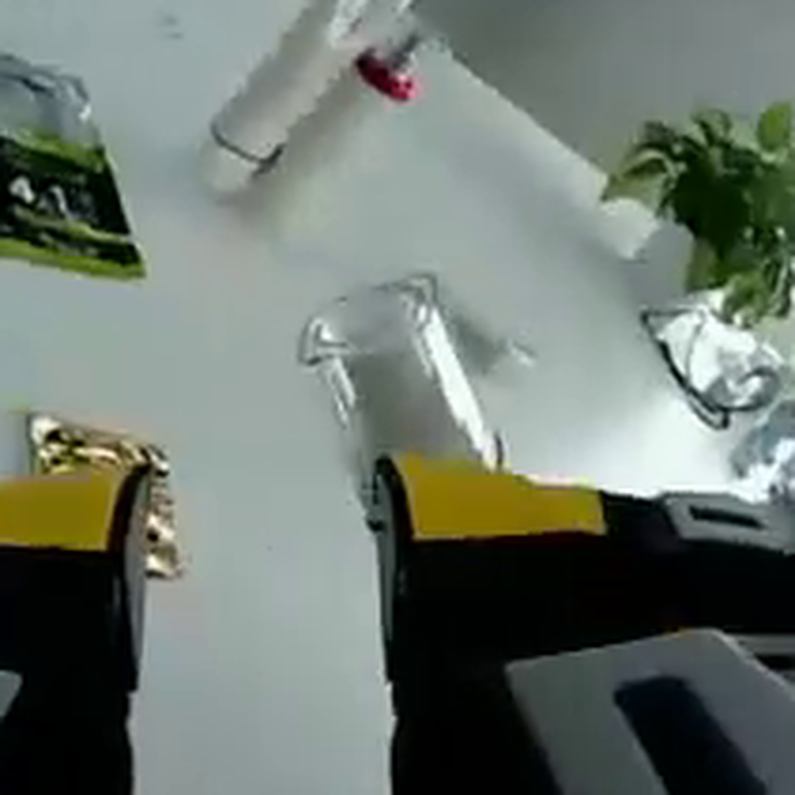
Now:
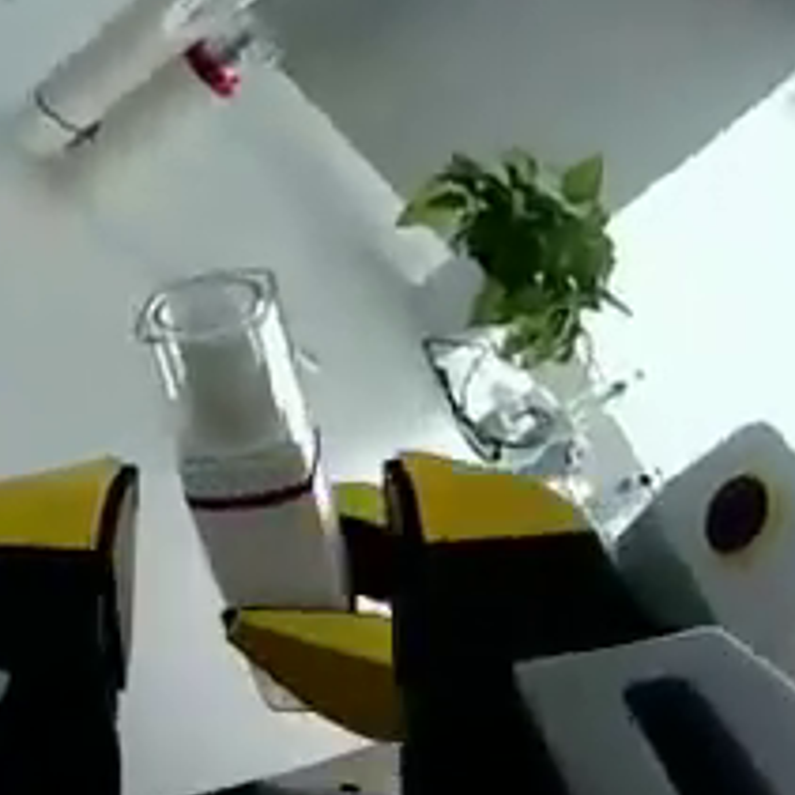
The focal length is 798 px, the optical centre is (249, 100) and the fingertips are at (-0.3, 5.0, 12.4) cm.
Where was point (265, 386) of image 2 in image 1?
[437, 392]
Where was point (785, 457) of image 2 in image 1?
out of view
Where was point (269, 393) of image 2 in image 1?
[442, 400]
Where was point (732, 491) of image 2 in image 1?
out of view
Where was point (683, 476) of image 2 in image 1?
out of view
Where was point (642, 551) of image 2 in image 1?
out of view
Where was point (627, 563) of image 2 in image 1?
out of view
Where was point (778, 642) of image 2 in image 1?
out of view
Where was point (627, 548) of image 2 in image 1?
out of view
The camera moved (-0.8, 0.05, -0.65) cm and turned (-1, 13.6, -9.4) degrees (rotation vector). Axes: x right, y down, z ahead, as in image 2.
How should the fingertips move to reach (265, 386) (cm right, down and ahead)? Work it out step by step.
Same point in image 1: (437, 392)
Lens distortion: too large to triangulate
Estimated depth ≈ 14.4 cm
Right of the camera ≈ 0.3 cm
Down from the camera ≈ 5.4 cm
Offset = (right, down, depth) - fingertips = (0.3, 5.4, 14.4) - (-0.3, 5.0, 12.4) = (0.6, 0.4, 2.0) cm
Between the fingers? no
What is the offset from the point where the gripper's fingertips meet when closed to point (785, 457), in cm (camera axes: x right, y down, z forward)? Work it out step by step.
Same point in image 1: out of view, so can't triangulate
Estimated depth ≈ 16.3 cm
Right of the camera ≈ 14.4 cm
Down from the camera ≈ 9.6 cm
Offset = (right, down, depth) - fingertips = (14.4, 9.6, 16.3) - (-0.3, 5.0, 12.4) = (14.7, 4.6, 3.9) cm
Between the fingers? no
